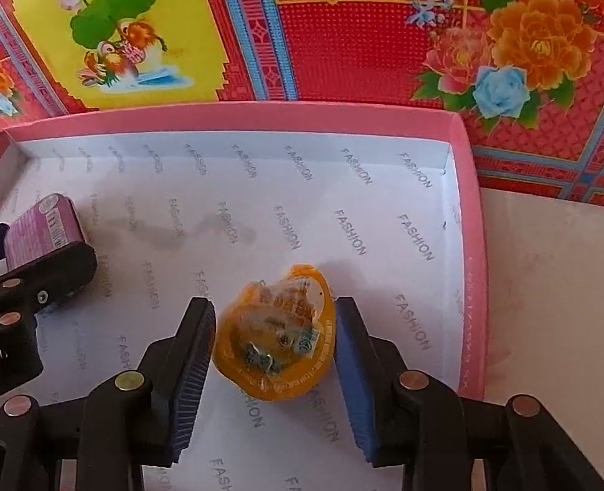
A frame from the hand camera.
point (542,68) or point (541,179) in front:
point (542,68)
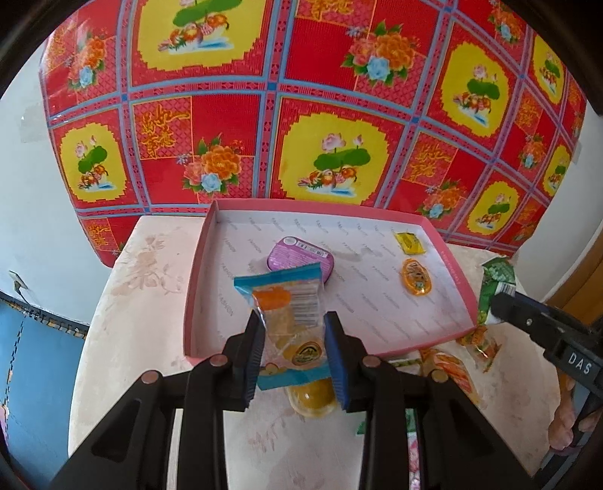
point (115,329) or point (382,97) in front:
point (115,329)
